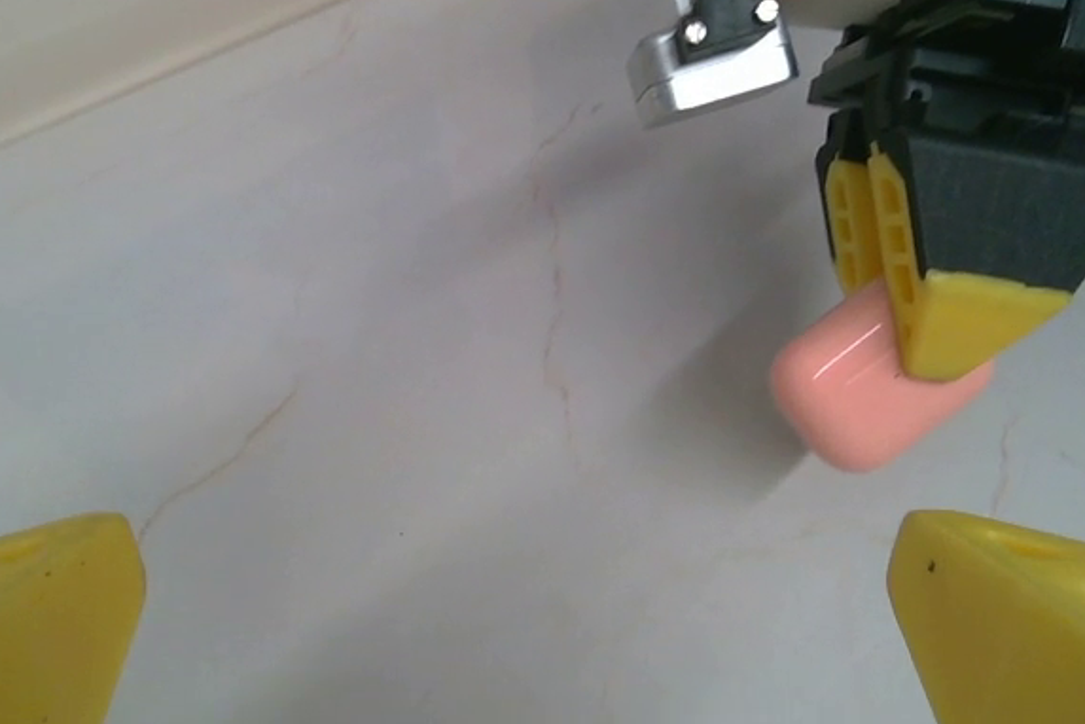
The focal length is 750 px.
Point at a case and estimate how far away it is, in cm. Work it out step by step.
Location: (862, 385)
Edge pixels: (827, 315), (924, 434)
Span in pixels = √((924 - 827)² + (434 - 315)²) = 154 px
Actual span ≈ 4.2 cm
Depth = focal length × actual span / span in pixels = 750 × 4.2 / 154 = 20.5 cm
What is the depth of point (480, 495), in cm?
26.3
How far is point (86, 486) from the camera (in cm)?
27.8
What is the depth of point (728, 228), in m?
0.34
